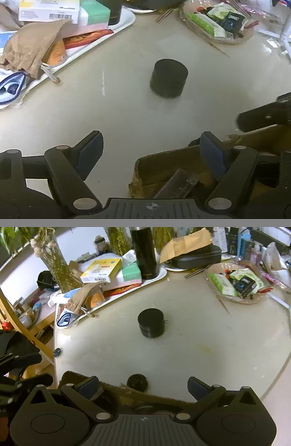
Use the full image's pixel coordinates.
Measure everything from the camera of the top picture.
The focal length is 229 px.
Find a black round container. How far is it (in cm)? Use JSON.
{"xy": [169, 78], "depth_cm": 35.5}
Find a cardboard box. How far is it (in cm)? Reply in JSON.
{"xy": [162, 162], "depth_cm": 22.2}
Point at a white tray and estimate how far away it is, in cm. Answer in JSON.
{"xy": [127, 17], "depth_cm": 53.7}
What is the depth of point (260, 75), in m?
0.490
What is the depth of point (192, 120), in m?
0.354
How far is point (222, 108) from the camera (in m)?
0.387
